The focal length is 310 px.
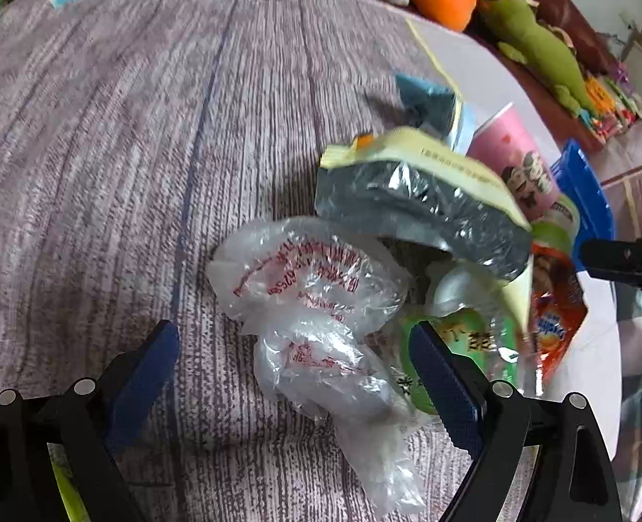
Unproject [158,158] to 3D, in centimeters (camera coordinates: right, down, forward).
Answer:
(-9.1, -5.8, 14.9)

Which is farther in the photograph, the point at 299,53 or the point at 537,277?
the point at 299,53

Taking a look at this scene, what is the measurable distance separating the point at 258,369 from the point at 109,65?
0.802 ft

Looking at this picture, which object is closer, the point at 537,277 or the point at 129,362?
the point at 129,362

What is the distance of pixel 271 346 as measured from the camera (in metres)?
0.102

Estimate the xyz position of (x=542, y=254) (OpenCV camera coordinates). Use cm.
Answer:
(15.0, -0.2, 16.8)

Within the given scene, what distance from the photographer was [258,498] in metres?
0.104

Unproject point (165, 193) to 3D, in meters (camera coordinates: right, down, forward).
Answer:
(-0.081, -0.035, 0.144)

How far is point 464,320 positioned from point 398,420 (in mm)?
50

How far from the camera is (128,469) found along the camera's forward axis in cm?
9.0

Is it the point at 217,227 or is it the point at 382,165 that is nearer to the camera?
the point at 382,165

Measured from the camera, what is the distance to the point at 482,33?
0.665 m

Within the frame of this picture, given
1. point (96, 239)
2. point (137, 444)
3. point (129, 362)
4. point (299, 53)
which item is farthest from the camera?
point (299, 53)

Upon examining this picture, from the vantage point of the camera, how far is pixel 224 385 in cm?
11.9

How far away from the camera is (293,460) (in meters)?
0.115

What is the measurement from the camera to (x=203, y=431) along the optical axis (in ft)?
0.356

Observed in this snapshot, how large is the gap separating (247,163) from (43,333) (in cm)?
14.5

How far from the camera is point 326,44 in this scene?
244 millimetres

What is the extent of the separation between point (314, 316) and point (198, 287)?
6.1cm

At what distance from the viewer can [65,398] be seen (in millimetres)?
54

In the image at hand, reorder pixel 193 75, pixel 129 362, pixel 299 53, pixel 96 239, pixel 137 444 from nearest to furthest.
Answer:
pixel 129 362 → pixel 137 444 → pixel 96 239 → pixel 193 75 → pixel 299 53

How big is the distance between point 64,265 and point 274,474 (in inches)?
5.48

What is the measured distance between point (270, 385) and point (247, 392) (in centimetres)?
2.2
